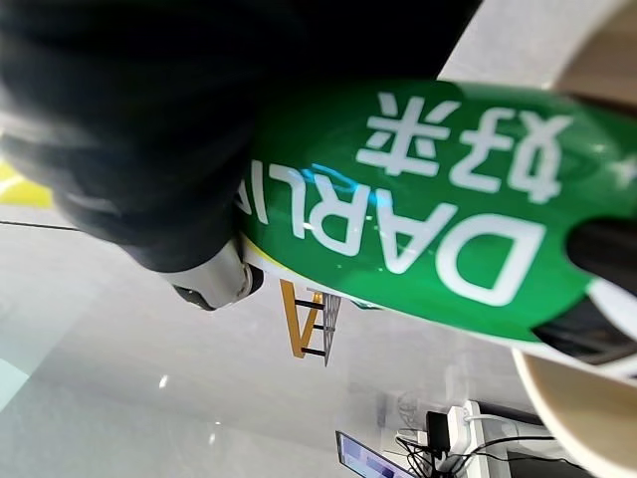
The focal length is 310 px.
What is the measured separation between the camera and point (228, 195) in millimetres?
82

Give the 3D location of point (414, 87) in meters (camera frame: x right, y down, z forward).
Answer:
(0.027, -0.040, 0.075)

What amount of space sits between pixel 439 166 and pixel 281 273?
0.161 ft

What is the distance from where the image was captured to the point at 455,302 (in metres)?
0.082

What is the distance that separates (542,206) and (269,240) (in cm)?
6.6

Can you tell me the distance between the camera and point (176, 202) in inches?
2.74

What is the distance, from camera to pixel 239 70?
6.6 cm

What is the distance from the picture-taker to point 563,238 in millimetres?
60

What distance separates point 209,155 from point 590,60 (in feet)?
0.367

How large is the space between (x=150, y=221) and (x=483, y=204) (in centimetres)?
7.6

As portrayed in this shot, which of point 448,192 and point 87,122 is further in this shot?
point 448,192

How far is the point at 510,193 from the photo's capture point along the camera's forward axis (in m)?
0.071

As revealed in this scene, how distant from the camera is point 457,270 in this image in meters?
0.078

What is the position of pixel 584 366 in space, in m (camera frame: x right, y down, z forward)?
(0.055, 0.022, 0.060)

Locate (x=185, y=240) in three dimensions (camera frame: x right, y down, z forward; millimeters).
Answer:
(-29, -3, 77)

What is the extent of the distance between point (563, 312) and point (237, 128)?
7.4cm

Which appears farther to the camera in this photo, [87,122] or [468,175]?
[468,175]

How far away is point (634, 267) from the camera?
0.050 metres

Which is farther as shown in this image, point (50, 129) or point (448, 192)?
point (448, 192)

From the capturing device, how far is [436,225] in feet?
0.258

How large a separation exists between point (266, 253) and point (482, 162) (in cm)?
5.8
